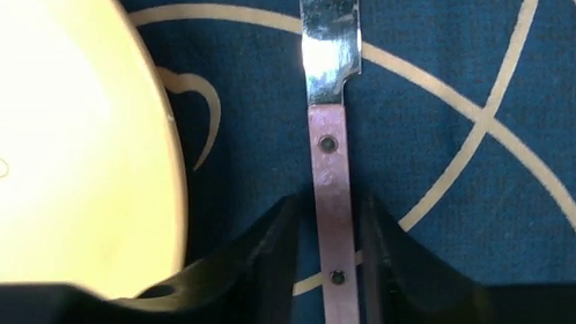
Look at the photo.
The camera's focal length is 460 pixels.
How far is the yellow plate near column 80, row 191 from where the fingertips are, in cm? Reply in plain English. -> My estimate: 8.6 cm.
